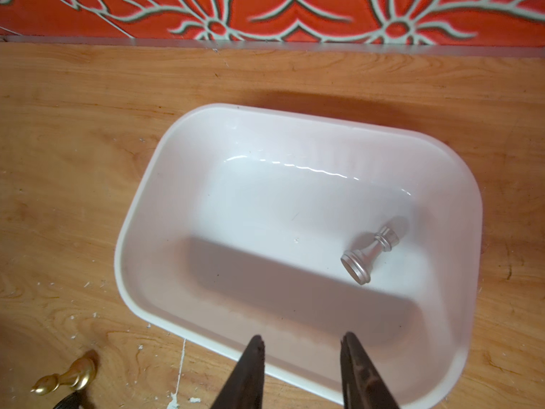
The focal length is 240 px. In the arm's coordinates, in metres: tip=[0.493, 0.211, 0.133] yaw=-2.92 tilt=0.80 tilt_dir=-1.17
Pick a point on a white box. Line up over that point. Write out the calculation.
White box: at (161, 209)
Spot straight below the gripper: (329, 319)
Offset right in the picture ≈ -0.144 m
Offset up in the picture ≈ 0.085 m
Picture right, in the arm's axes = (cos(yaw), sin(yaw)) = (cos(-2.92), sin(-2.92)) = (-0.976, -0.220)
Picture up, in the arm's axes = (-sin(yaw), cos(yaw)) = (0.220, -0.976)
Move = offset right × picture right + offset up × picture up = -0.144 × (-0.976, -0.220) + 0.085 × (0.220, -0.976) = (0.159, -0.051) m
Target = tip + move = (0.493, 0.211) + (0.159, -0.051) = (0.652, 0.160) m
Length of the move = √(0.159² + (-0.051)²) = 0.167 m
Lined up to begin with (within 0.02 m)? 0.167 ≥ 0.02, so no
